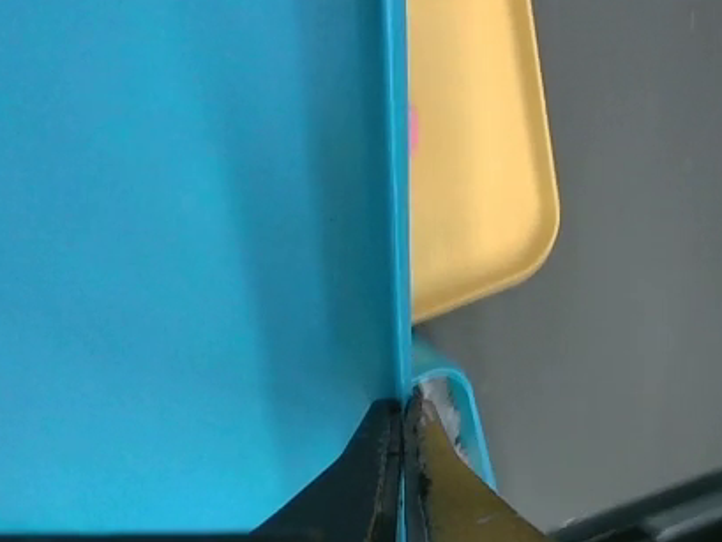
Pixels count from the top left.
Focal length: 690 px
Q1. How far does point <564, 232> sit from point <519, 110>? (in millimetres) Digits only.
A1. 79

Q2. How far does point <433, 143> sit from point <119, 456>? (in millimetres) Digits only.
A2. 240

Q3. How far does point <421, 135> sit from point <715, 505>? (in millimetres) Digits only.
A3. 386

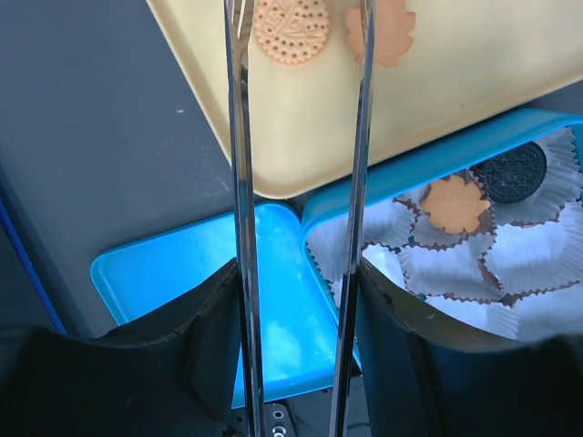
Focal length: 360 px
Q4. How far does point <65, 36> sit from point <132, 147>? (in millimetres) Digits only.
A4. 82

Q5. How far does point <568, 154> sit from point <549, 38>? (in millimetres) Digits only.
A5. 74

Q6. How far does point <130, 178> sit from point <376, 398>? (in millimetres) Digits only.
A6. 246

